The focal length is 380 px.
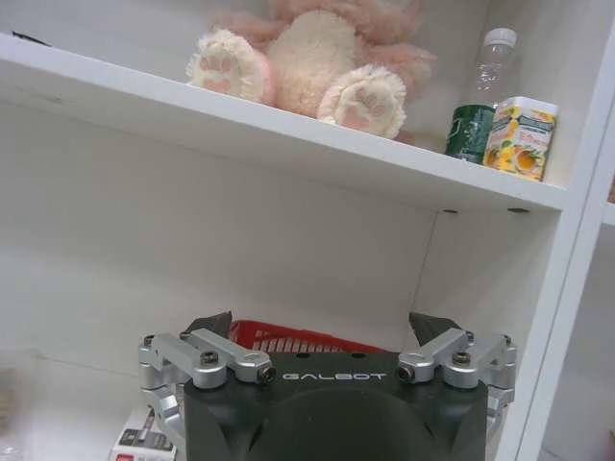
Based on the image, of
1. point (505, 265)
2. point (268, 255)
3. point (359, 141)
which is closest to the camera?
point (359, 141)

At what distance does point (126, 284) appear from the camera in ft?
1.646

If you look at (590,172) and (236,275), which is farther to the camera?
(236,275)

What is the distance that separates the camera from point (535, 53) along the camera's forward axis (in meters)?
0.392

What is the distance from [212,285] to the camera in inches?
20.14

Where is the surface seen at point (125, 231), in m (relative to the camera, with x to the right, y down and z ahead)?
(-0.237, -0.001, 0.498)

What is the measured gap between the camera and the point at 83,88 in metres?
0.291

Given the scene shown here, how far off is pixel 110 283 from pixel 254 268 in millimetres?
194

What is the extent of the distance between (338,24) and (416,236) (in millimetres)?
293

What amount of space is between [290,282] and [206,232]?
0.134 meters

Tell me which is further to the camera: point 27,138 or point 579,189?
point 27,138

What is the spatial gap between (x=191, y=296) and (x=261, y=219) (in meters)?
0.142

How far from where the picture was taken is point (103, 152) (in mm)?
489

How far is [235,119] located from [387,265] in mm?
334

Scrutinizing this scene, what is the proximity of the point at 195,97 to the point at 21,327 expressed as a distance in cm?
43.2

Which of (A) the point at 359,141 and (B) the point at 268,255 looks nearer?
(A) the point at 359,141

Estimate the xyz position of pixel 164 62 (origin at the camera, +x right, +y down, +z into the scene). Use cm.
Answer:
(-18.4, -22.6, 49.4)

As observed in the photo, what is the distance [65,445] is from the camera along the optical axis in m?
0.353

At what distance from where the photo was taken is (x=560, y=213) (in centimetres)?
30.6

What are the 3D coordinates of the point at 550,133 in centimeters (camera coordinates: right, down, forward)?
(22.1, -8.9, 33.2)

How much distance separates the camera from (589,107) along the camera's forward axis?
11.97 inches

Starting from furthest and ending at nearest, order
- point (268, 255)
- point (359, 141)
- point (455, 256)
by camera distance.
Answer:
point (268, 255)
point (455, 256)
point (359, 141)

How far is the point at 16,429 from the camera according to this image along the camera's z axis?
35.7 cm
